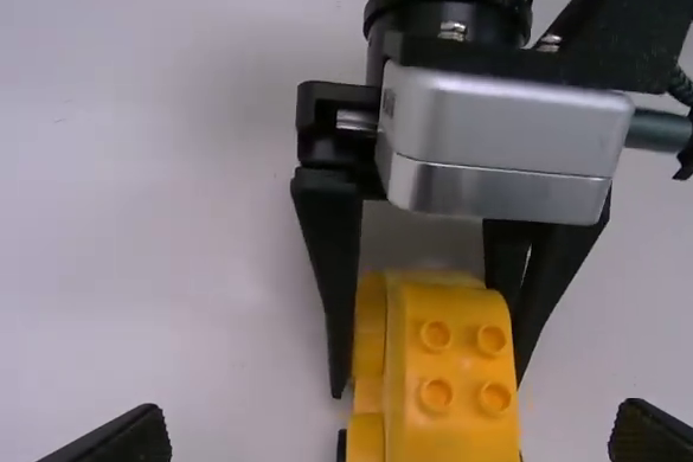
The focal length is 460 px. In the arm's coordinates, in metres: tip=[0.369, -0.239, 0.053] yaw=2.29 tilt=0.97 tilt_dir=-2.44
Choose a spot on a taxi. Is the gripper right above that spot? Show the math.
Taxi: at (450, 385)
Spot straight below the gripper: (388, 451)
Offset right in the picture ≈ 0.018 m
Offset up in the picture ≈ 0.016 m
Picture right, in the arm's axes = (cos(yaw), sin(yaw)) = (cos(2.29), sin(2.29)) = (-0.659, 0.752)
Picture up, in the arm's axes = (-sin(yaw), cos(yaw)) = (-0.752, -0.659)
Move = offset right · picture right + offset up · picture up = 0.018 · (-0.659, 0.752) + 0.016 · (-0.752, -0.659) = (-0.024, 0.003) m
Target = tip + move = (0.369, -0.239) + (-0.024, 0.003) = (0.345, -0.236) m
Distance to move = √((-0.024)² + 0.003²) = 0.024 m
Lined up (within 0.02 m)? 0.024 ≥ 0.02, so no
